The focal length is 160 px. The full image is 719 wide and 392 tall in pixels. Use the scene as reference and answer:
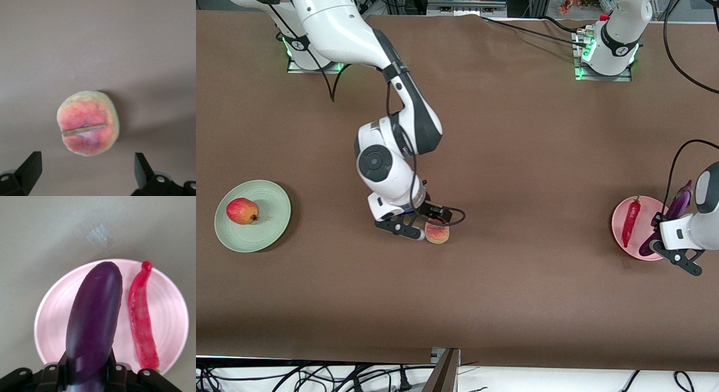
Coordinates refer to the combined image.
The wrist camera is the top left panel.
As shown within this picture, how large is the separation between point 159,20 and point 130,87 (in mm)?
94

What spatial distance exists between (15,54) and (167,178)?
0.267 metres

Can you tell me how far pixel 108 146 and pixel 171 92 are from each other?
0.361 feet

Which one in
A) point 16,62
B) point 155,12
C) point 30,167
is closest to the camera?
point 30,167

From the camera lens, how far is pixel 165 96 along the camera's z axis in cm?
21.1

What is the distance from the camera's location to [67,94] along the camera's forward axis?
0.804ft

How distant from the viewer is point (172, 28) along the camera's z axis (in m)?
0.199

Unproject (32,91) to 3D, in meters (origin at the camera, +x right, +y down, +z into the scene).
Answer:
(-0.107, -0.011, 0.259)

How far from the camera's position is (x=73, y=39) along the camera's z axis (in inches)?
9.12

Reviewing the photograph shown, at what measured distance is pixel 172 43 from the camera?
201 millimetres

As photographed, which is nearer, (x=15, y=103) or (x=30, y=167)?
(x=30, y=167)

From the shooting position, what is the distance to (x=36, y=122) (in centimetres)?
26.5

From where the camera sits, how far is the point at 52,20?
235mm

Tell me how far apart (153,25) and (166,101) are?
0.335 feet

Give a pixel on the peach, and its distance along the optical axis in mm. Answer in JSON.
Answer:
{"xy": [88, 122], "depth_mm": 176}

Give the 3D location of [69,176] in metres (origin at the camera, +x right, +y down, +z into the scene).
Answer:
(-0.047, 0.131, 0.262)

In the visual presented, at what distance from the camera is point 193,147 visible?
21.1 centimetres

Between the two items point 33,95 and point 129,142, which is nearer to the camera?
point 129,142
